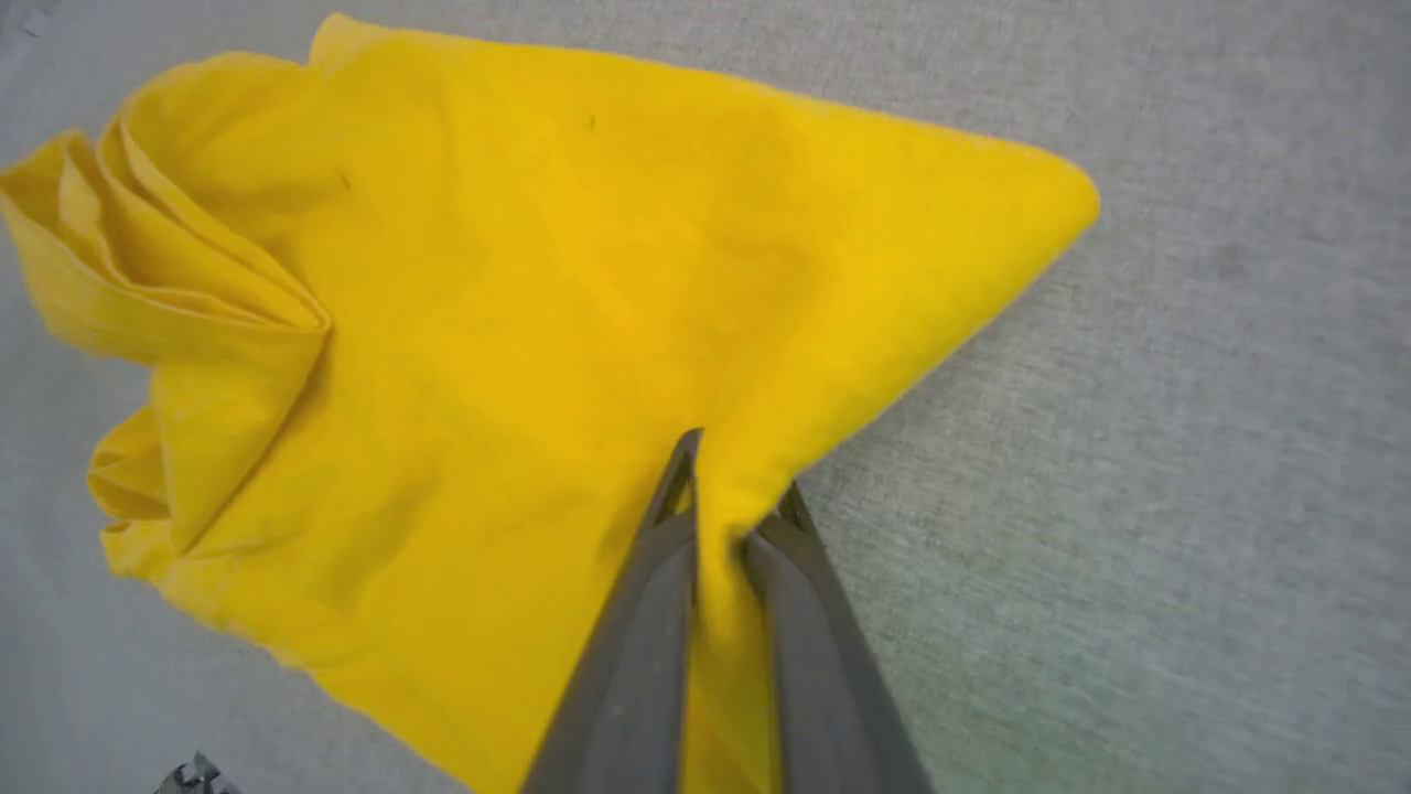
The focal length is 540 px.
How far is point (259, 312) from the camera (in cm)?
13.8
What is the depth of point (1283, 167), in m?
0.099
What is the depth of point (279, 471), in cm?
13.9
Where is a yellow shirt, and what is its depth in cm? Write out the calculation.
Location: (529, 330)
Opposite edges: (418, 751), (581, 52)
Size in the image = √((581 - 418)² + (751 - 52)²) = 718 px
Actual size ≈ 17.7 cm
Distance from the camera = focal length × actual size / size in the image = 540 × 17.7 / 718 = 13.3 cm
